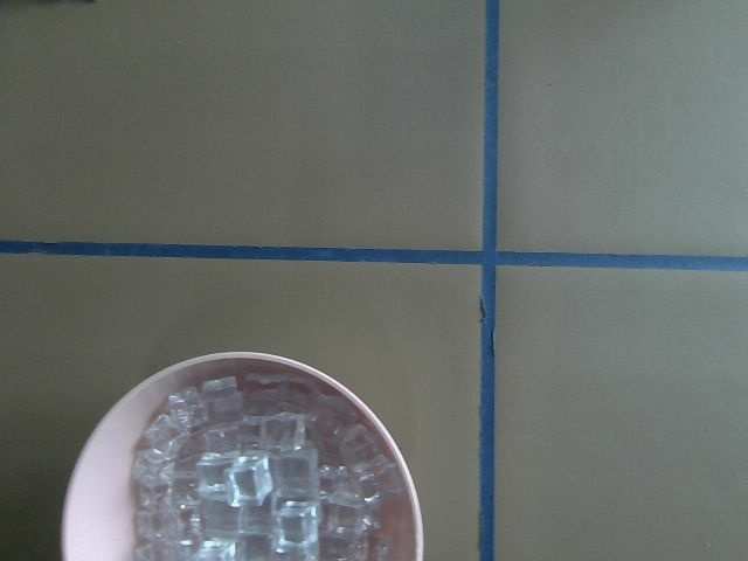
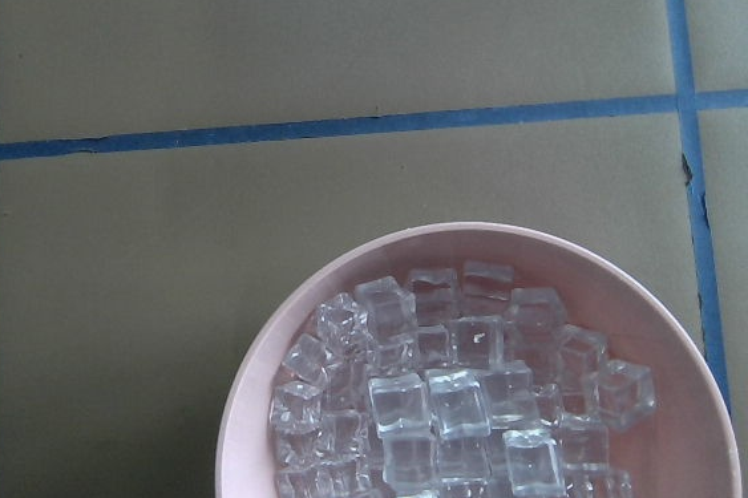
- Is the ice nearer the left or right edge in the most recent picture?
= right
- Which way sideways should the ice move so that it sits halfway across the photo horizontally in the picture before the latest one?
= right
